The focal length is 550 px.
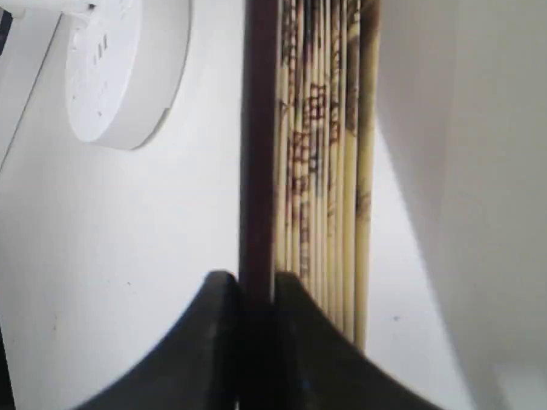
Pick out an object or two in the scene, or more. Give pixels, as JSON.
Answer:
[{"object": "pleats", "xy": [317, 124]}]

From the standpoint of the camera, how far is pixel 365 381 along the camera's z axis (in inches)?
2.93

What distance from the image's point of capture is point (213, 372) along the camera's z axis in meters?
0.076

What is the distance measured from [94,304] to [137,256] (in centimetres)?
8.4

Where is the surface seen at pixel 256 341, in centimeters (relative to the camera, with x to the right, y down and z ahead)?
(-0.3, 2.5, 10.1)

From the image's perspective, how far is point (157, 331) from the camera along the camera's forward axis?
32.9 centimetres

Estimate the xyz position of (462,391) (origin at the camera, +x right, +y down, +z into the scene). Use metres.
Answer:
(0.055, 0.054, 0.167)

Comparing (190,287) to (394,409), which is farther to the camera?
(190,287)

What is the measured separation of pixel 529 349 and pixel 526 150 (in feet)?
0.175

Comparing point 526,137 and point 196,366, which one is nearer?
point 196,366

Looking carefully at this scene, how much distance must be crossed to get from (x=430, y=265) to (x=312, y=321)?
0.306 feet

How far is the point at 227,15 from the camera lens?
29.1cm

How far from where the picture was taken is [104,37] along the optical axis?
351 millimetres

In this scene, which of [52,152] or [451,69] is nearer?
[451,69]

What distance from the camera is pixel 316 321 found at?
0.304 ft

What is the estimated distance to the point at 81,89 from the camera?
1.255ft

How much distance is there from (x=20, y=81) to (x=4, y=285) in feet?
0.807

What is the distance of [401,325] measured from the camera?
185mm
